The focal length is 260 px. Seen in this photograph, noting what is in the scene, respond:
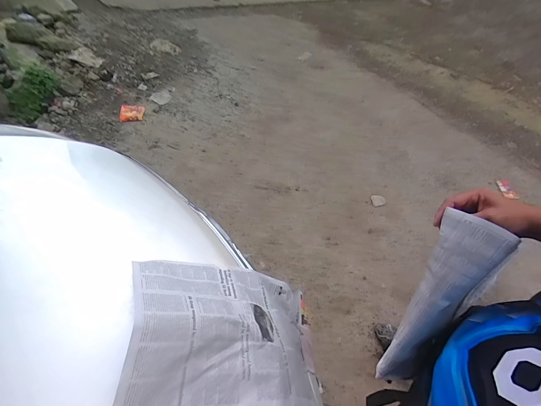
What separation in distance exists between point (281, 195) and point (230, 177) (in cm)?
33.9

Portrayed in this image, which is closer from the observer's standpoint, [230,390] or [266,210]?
[230,390]

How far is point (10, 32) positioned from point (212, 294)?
243.4cm

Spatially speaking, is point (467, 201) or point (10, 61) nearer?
point (467, 201)

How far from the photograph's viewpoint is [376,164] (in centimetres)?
184.5

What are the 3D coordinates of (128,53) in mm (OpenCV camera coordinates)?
(-1140, -1203, 2118)

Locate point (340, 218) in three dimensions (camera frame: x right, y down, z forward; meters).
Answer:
(0.421, 0.091, 1.595)

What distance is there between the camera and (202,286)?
581 mm

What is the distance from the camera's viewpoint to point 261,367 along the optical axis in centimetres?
51.6

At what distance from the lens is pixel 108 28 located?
2189 mm

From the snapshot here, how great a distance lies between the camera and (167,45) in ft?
7.415

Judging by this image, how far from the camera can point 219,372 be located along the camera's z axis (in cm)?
48.1

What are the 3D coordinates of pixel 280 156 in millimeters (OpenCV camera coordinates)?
(68, -324, 1821)

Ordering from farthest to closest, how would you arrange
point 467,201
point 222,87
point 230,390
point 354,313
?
point 222,87, point 354,313, point 230,390, point 467,201

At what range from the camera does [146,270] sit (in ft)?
1.758

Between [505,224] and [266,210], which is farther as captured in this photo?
[266,210]

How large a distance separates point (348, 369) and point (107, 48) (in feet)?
8.941

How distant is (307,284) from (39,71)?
2179 millimetres

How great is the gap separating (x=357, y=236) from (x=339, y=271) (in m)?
0.256

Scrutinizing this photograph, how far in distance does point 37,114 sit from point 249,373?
6.879 ft

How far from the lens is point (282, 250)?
1446 mm

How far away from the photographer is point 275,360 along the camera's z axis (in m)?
0.546

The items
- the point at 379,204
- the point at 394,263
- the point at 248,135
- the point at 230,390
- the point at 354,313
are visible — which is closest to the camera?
the point at 230,390
